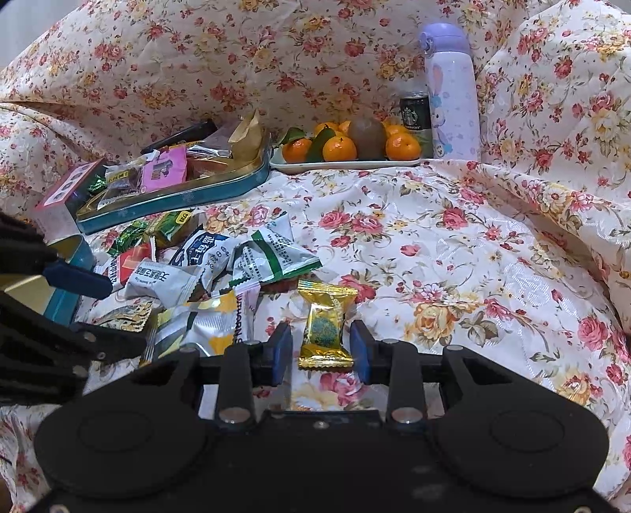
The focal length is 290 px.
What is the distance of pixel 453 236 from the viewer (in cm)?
22.3

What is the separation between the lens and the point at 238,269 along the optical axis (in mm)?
204

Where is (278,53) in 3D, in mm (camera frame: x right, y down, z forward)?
(-63, -290, 340)

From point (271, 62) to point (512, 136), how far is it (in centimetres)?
33.6

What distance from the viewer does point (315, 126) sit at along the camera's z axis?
44.6 centimetres

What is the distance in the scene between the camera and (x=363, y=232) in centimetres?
24.1

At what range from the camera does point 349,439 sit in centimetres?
5.0

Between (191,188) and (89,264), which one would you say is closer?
(89,264)

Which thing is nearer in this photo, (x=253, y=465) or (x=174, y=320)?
(x=253, y=465)

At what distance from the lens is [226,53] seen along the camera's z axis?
334 mm

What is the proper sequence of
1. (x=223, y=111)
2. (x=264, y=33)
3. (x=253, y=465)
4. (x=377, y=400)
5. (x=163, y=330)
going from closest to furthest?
1. (x=253, y=465)
2. (x=377, y=400)
3. (x=163, y=330)
4. (x=264, y=33)
5. (x=223, y=111)

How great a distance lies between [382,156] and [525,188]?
190 millimetres

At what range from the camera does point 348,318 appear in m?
0.175

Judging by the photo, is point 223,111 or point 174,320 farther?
point 223,111

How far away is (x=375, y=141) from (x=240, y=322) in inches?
11.02

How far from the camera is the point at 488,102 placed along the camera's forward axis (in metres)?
0.302

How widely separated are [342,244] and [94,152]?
0.521 metres

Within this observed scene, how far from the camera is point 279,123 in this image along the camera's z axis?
1.451ft

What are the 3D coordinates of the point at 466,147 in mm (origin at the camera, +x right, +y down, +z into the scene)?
(175, -135, 311)

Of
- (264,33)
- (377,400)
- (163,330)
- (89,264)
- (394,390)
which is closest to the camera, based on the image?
(394,390)

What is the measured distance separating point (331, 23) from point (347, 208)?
27.2 cm

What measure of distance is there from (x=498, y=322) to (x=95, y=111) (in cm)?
64.0

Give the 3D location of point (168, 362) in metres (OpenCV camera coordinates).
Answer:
(-0.047, 0.031, 0.077)
